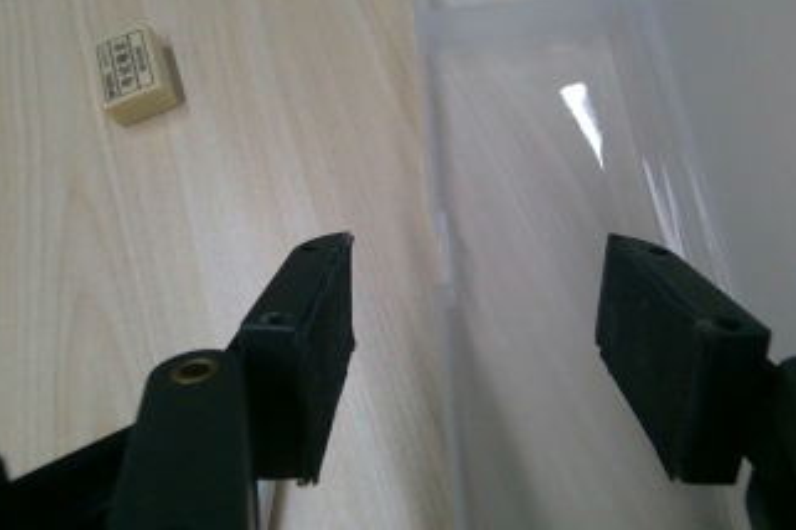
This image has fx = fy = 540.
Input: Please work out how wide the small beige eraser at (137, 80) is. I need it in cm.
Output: Best guess: 2.3 cm.
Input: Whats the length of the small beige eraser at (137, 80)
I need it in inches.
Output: 1.3 in or so.
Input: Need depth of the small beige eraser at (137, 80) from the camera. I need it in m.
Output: Maybe 0.188 m.
